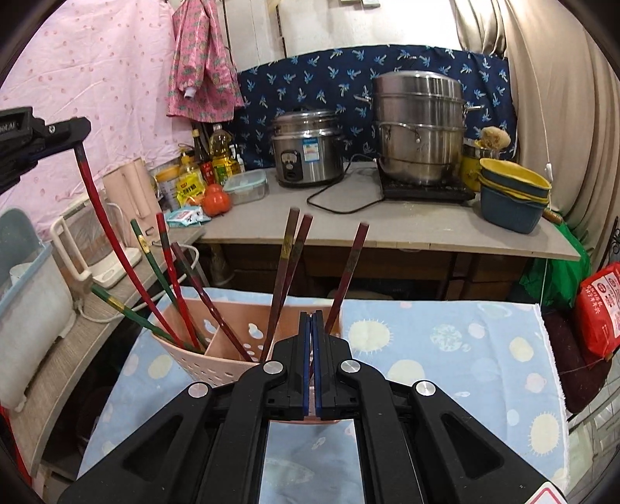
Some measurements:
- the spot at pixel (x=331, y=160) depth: 29.7 in
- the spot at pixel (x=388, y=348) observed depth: 12.2 in
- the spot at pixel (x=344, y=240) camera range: 20.0 in
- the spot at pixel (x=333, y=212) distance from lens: 24.2 in
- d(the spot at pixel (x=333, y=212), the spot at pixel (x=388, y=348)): 15.6 in
